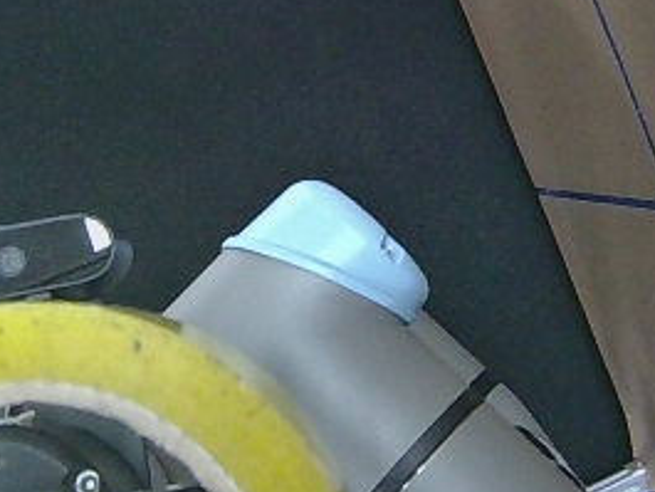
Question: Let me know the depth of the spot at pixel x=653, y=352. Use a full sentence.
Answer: The spot at pixel x=653, y=352 lies at roughly 129 cm from the camera.

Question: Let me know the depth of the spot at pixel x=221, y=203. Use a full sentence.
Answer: The spot at pixel x=221, y=203 lies at roughly 140 cm from the camera.

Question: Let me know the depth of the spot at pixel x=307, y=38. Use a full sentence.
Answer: The spot at pixel x=307, y=38 lies at roughly 140 cm from the camera.

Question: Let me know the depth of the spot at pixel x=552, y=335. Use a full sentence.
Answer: The spot at pixel x=552, y=335 lies at roughly 146 cm from the camera.

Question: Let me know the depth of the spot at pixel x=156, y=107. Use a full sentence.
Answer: The spot at pixel x=156, y=107 lies at roughly 138 cm from the camera.

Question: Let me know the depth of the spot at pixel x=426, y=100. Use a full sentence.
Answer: The spot at pixel x=426, y=100 lies at roughly 142 cm from the camera.

